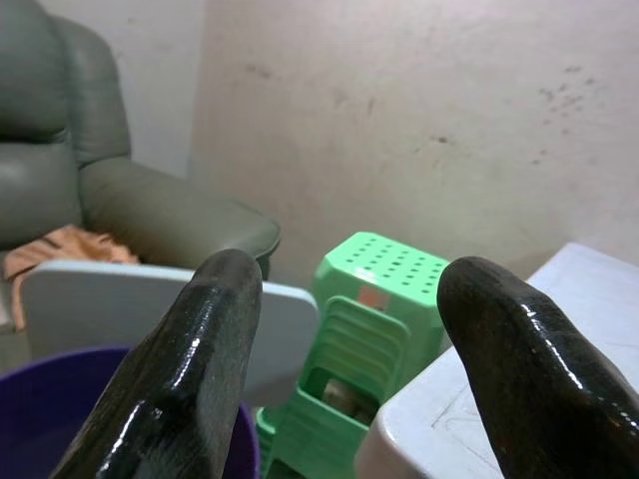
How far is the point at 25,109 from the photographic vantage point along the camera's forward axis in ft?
2.94

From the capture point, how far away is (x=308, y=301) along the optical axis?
0.56 m

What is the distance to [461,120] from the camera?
93.3 centimetres

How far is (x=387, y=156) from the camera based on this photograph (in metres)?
1.06

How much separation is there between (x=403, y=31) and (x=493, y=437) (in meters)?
1.07

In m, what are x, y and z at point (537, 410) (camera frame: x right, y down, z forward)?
(0.034, 0.027, 0.063)

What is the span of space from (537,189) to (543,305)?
90.9 cm

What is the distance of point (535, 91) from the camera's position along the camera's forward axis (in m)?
0.85

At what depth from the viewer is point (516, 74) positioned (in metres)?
0.86

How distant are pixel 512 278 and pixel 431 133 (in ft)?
3.15

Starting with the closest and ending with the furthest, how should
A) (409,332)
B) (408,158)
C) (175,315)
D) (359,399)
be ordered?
(175,315) < (409,332) < (359,399) < (408,158)

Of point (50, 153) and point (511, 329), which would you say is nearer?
point (511, 329)

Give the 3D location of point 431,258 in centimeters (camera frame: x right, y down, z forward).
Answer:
(24.5, 4.9, 90.9)

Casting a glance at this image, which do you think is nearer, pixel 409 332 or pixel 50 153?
pixel 409 332

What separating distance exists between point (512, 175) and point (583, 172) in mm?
133

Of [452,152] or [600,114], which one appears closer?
[600,114]

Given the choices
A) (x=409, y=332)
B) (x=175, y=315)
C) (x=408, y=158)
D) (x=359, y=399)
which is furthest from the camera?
(x=408, y=158)

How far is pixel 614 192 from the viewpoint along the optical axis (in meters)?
0.81

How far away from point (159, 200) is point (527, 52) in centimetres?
86.9

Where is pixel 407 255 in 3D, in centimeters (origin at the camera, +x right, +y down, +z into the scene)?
(18.8, 4.2, 89.6)

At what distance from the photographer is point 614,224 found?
815mm

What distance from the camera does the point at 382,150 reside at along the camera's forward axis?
1066 mm

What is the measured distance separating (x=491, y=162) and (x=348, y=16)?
550 millimetres
